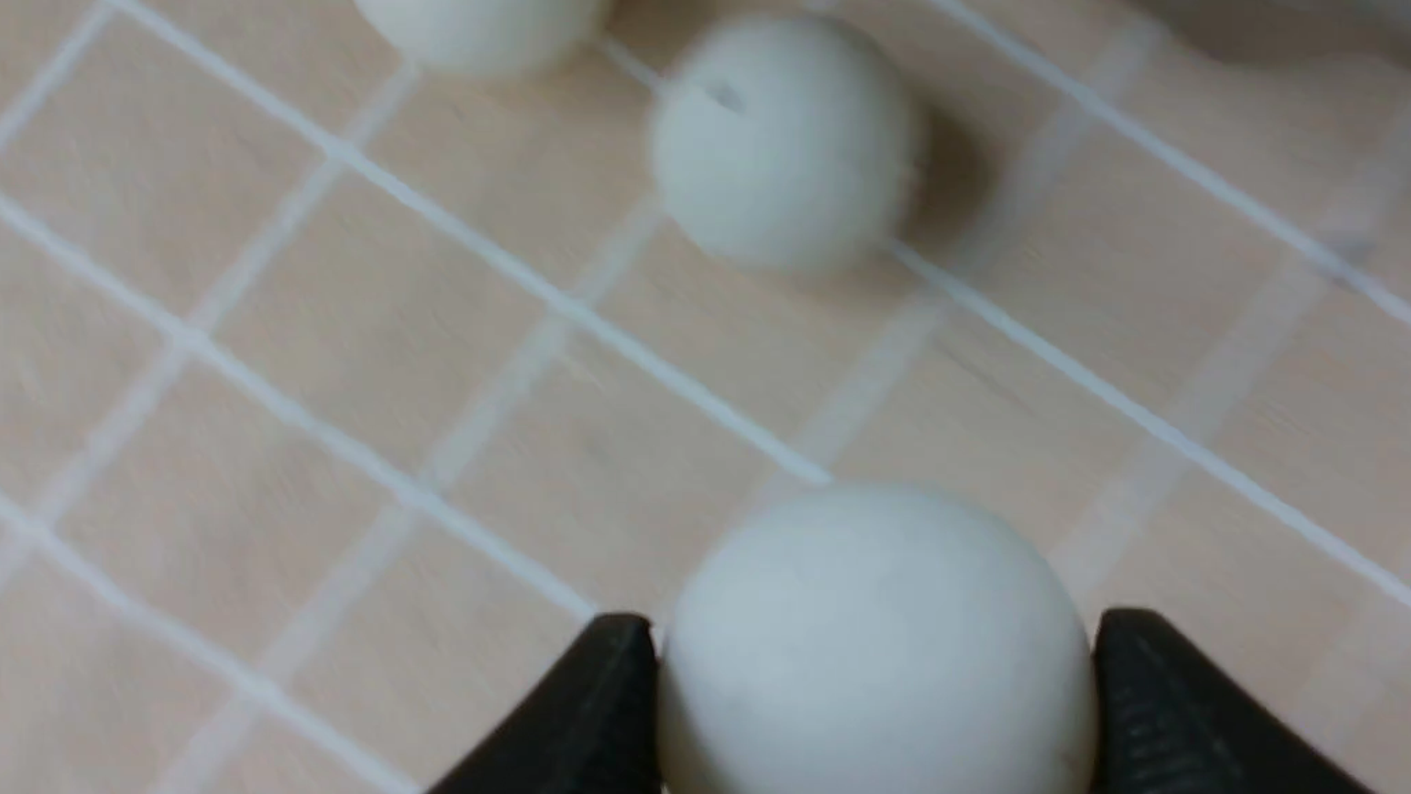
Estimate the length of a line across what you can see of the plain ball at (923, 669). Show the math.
Actual span ≈ 3.7 cm
Edge pixels: (660, 669), (1092, 669)
Span in pixels = 1092 - 660 = 432 px
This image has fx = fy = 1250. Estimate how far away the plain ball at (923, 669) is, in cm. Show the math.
Distance from the camera = focal length × actual span / span in pixels = 1250 × 3.7 / 432 = 10.7 cm
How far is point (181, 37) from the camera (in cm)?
20.3
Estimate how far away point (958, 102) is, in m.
0.205
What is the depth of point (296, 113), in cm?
20.3
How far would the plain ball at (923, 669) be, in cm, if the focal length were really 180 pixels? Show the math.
Distance from the camera = focal length × actual span / span in pixels = 180 × 3.7 / 432 = 1.5 cm
